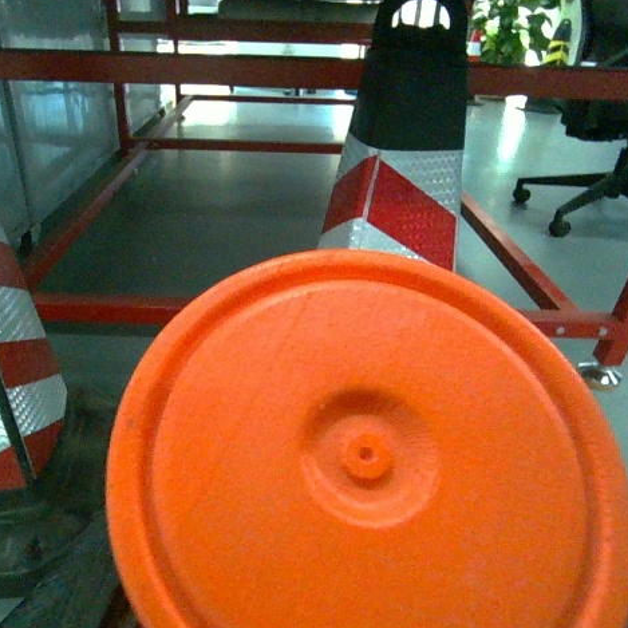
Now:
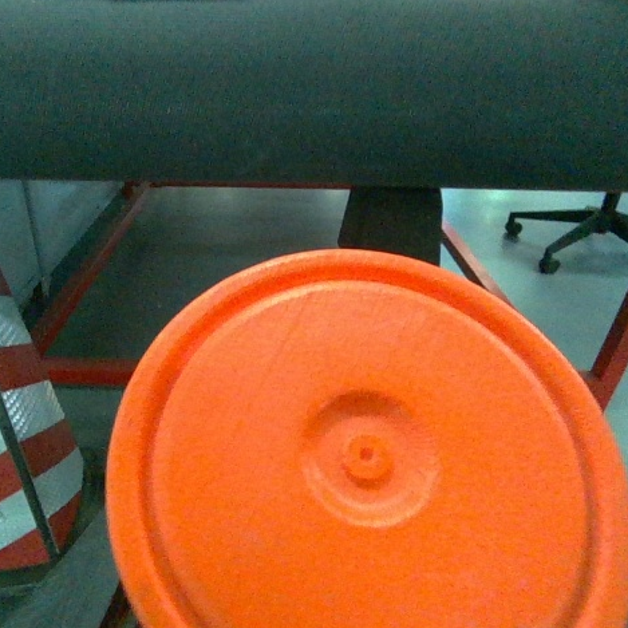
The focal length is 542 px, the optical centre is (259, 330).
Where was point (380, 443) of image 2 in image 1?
moved
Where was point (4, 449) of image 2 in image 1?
out of view
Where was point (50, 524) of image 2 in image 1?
[26, 444]
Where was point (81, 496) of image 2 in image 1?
[63, 424]
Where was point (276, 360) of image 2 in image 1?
moved
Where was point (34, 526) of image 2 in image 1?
[7, 445]
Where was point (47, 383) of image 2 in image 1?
[25, 292]
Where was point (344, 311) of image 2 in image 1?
moved
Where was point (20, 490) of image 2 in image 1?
out of view
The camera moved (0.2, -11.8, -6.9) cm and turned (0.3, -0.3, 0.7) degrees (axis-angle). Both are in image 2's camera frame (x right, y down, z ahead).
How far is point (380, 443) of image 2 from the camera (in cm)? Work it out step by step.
In image 1: it moved, so can't triangulate
Estimated depth ~ 6.7 cm
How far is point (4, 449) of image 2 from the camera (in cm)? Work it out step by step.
In image 1: out of view, so can't triangulate
Estimated depth ~ 66.4 cm
